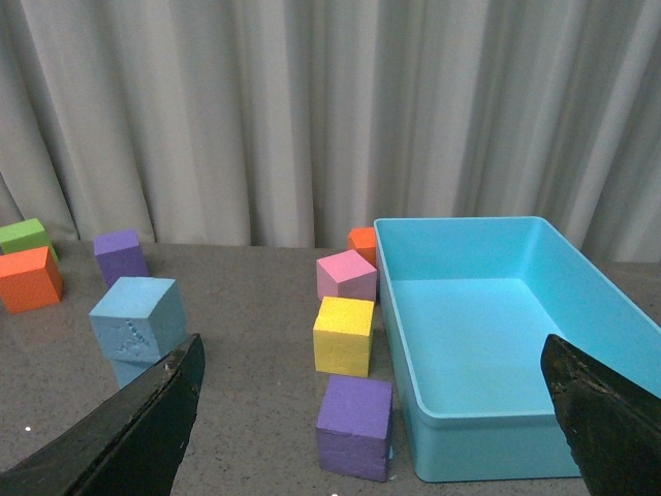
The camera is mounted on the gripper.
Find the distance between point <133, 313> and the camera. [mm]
373
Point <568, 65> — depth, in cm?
53.8
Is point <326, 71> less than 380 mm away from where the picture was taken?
No.
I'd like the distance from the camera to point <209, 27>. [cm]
53.7
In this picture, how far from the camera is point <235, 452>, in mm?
379
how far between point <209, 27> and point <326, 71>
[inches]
6.9
